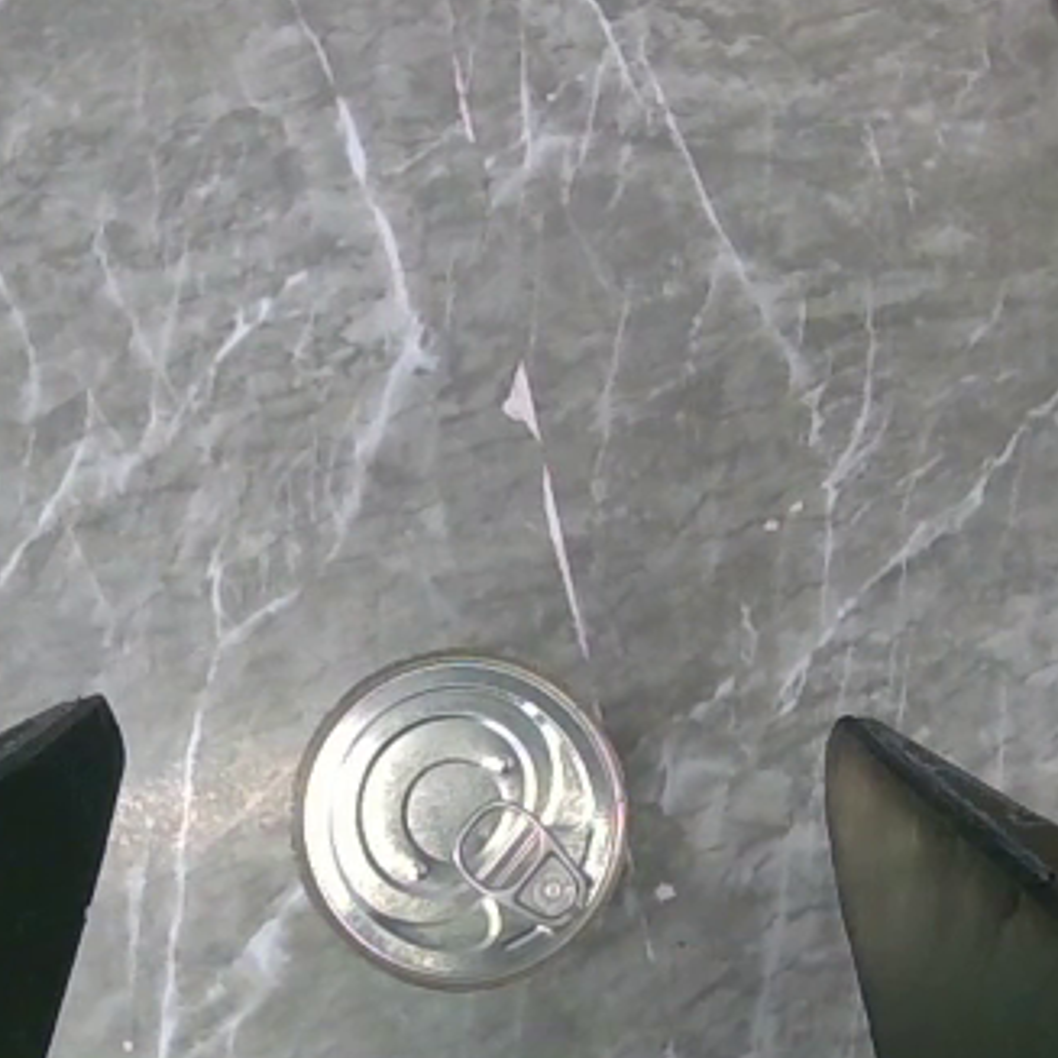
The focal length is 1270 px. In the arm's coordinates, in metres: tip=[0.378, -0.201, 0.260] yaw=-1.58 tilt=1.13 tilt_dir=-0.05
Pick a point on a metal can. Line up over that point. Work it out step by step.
Metal can: at (461, 791)
Where the gripper would land: (439, 822)
Error right in the picture ≈ 0.005 m
Error up in the picture ≈ 0.007 m
Picture right, in the arm's axes = (cos(yaw), sin(yaw)) = (cos(-1.58), sin(-1.58)) = (-0.009, -1.000)
Picture up, in the arm's axes = (-sin(yaw), cos(yaw)) = (1.000, -0.009)
Move = error right × picture right + error up × picture up = 0.005 × (-0.009, -1.000) + 0.007 × (1.000, -0.009) = (0.007, -0.005) m
New position = tip + move = (0.378, -0.201) + (0.007, -0.005) = (0.385, -0.206) m
Length of the move = √(0.007² + (-0.005)²) = 0.009 m
Already lined up (within 0.02 m)? 0.009 < 0.02, so yes
